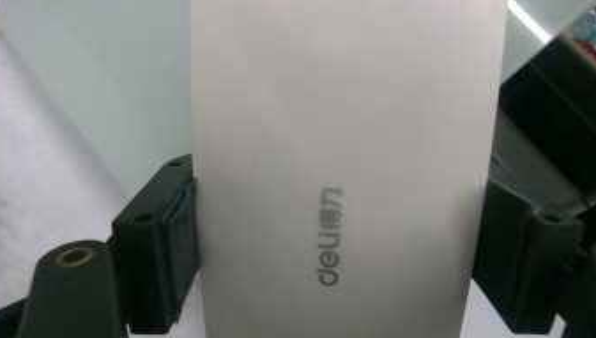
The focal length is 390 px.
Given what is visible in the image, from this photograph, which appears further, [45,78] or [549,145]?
[549,145]

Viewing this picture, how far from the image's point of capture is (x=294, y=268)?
86mm

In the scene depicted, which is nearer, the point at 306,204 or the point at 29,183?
the point at 306,204

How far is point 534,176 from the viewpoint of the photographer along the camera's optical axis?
55.16 inches

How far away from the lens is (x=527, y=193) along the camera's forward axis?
7.6 cm

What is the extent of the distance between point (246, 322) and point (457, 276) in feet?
0.163

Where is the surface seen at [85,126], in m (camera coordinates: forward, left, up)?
(0.202, 0.112, 0.022)

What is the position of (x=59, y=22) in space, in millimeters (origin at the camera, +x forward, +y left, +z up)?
(198, 124, 77)

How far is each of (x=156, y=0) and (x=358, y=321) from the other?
0.164 m

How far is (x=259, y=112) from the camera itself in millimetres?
79

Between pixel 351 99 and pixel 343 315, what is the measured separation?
0.158ft

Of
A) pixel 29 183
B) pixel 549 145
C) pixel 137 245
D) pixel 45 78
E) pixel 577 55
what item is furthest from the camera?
pixel 549 145

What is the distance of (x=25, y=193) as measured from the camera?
175mm

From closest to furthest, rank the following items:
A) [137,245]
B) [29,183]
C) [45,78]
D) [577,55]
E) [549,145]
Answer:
[137,245] → [29,183] → [45,78] → [577,55] → [549,145]

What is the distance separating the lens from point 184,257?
3.14 inches

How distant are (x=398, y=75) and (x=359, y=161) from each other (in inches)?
0.74

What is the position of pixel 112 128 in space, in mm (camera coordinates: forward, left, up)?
(196, 95, 21)

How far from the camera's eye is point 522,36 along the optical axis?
120 mm

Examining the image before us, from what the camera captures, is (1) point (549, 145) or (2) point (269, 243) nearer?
(2) point (269, 243)

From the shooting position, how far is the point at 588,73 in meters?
1.012

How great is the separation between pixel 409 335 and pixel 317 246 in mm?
30

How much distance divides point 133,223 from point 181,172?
0.072 ft

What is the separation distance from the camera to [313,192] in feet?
0.267
